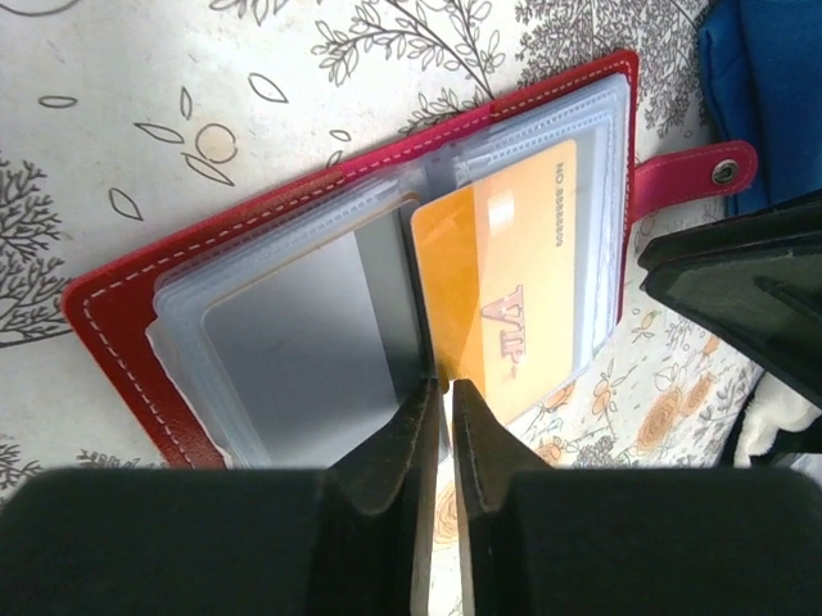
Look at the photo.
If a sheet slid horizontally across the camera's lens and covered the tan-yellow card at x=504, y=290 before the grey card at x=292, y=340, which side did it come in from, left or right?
right
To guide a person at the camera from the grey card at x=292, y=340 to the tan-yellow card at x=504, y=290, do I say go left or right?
right
